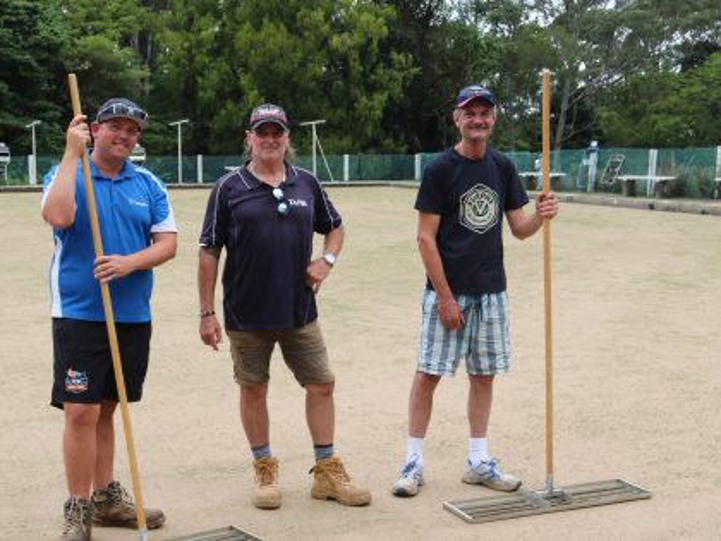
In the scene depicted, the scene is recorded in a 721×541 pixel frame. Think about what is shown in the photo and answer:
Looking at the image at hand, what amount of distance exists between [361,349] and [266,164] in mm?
3567

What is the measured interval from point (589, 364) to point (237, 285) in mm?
3545

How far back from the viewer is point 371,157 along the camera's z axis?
4826cm

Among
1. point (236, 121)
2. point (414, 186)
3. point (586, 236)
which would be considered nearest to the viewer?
point (586, 236)

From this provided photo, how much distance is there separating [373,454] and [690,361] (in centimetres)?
305

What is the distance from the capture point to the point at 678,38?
5598 cm

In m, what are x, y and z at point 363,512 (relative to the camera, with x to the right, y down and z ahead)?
(0.01, 1.04, 4.48)

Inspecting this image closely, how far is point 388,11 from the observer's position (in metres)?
50.6

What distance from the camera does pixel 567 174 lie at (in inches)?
1358

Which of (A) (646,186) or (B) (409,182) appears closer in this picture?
(A) (646,186)

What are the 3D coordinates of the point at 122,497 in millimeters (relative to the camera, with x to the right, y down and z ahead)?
(-1001, 954, 4378)

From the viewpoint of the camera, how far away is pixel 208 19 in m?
50.3

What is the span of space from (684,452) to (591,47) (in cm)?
5376

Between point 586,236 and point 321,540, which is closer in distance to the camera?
point 321,540

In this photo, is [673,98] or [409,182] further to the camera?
[673,98]

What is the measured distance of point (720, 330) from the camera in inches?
335

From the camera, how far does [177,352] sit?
7799 mm

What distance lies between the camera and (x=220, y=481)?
4.89 meters

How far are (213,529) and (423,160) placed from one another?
143 feet

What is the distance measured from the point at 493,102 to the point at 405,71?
158 feet

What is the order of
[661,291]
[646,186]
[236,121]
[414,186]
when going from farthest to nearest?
[236,121], [414,186], [646,186], [661,291]

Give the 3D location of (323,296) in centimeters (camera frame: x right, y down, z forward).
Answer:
(-37, 26, 1055)

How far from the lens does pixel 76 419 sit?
4.00 metres
